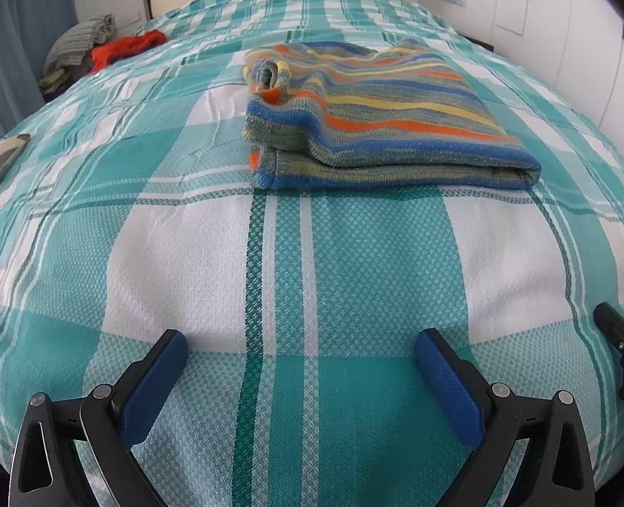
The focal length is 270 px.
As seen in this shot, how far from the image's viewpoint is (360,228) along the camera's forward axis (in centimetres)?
11.9

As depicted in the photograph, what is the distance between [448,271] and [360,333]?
0.047m

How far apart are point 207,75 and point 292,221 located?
26.9 centimetres

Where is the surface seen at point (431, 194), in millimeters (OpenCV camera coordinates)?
(63, -31, 129)

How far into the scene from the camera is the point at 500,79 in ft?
0.929

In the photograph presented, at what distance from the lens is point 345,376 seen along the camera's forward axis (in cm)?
9.0

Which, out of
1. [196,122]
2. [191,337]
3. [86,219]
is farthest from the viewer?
[196,122]

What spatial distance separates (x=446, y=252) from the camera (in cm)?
11.0

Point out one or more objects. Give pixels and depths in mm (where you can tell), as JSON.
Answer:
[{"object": "red cloth", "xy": [126, 49]}, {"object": "striped knit garment", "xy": [374, 111], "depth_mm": 147}]

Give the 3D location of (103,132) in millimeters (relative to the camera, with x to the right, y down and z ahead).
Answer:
(-214, -127, 197)

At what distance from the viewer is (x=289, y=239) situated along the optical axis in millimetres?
117

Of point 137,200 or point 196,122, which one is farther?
point 196,122

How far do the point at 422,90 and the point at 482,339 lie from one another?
166mm

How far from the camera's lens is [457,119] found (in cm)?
14.2

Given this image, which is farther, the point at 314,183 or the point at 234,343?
the point at 314,183

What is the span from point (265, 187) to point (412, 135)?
3.36 inches

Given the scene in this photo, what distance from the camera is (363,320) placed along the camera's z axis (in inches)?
3.92

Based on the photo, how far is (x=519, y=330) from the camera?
0.090m
